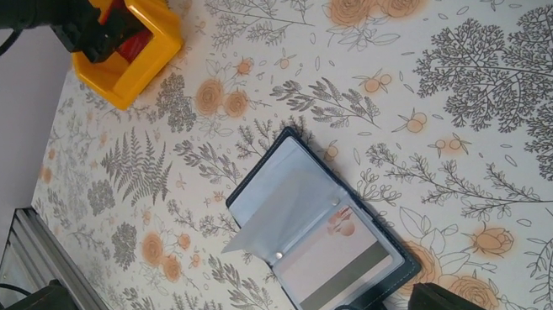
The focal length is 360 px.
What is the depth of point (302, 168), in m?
0.306
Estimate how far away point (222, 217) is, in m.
0.373
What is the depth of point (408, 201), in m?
0.262
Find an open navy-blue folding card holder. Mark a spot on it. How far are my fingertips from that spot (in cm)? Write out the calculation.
Where the fingertips would meet: pixel (243, 304), depth ≈ 9.5 cm
Open navy-blue folding card holder: pixel (283, 193), depth ≈ 28.1 cm
Forward = object depth − fingertip depth = 28.1 − 9.5 = 18.6 cm
Right of the fingertips ≈ 3.4 cm
Down from the fingertips ≈ -2.0 cm
Total distance = √(forward² + right² + down²) = √(18.6² + 3.4² + (-2.0)²) = 19.0 cm
